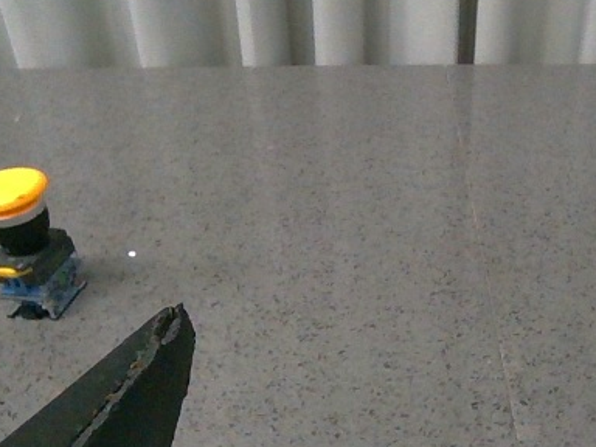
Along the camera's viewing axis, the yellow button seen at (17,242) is 0.330 m out.
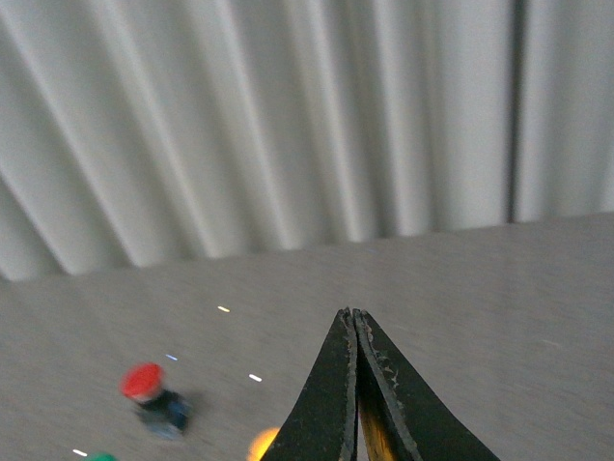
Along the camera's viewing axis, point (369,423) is 0.079 m out.
